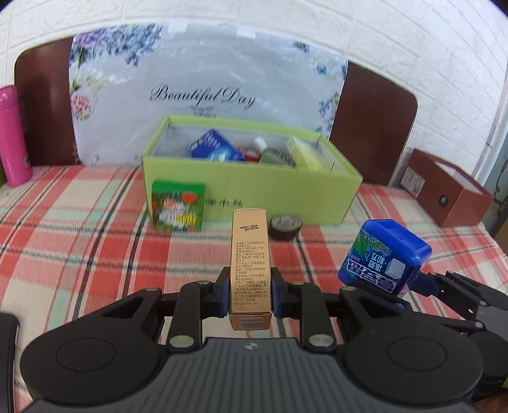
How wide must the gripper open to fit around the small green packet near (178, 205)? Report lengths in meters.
0.060 meters
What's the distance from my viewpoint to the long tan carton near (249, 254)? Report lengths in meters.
0.134 meters
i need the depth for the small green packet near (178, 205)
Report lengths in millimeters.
256 millimeters
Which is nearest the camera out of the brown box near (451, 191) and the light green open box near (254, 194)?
The light green open box
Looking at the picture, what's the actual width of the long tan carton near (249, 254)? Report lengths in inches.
0.9 inches
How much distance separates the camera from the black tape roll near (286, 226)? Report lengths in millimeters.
297 millimeters
